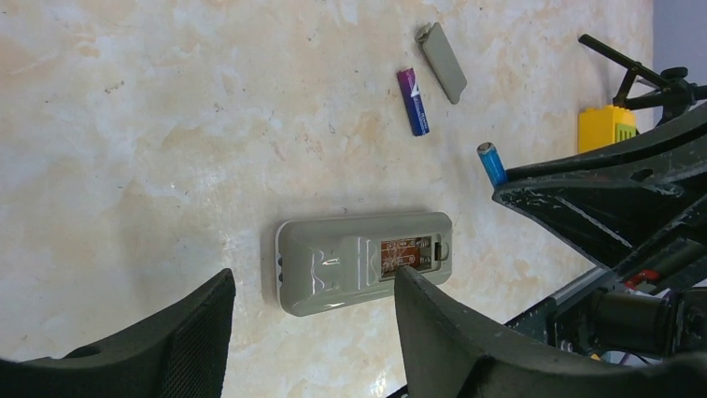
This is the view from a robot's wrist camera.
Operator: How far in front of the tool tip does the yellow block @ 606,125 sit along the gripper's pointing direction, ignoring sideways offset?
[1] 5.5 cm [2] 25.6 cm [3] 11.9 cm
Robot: 2
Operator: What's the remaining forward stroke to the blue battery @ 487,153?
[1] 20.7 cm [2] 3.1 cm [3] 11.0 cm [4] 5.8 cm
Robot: 3
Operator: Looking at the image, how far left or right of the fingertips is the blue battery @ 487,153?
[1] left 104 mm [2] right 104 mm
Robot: 2
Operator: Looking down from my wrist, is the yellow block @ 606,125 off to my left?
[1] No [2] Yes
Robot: 1
